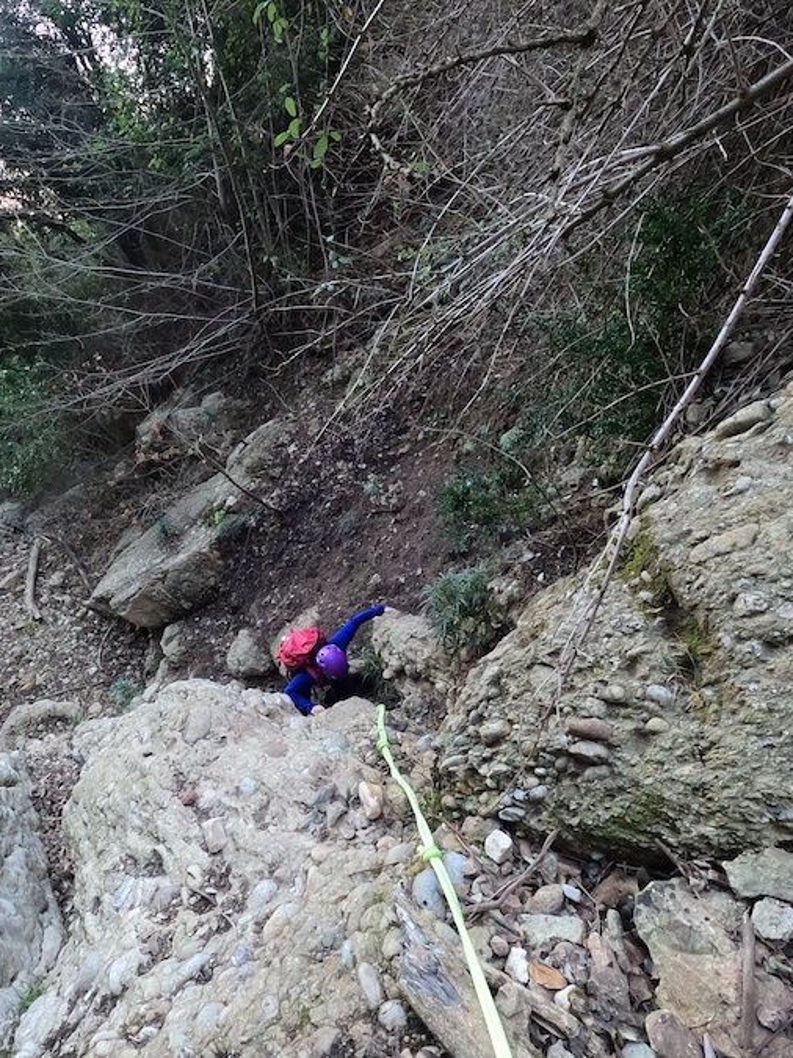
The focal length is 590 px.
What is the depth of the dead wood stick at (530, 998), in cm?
105.7
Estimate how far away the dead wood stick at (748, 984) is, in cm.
96.9
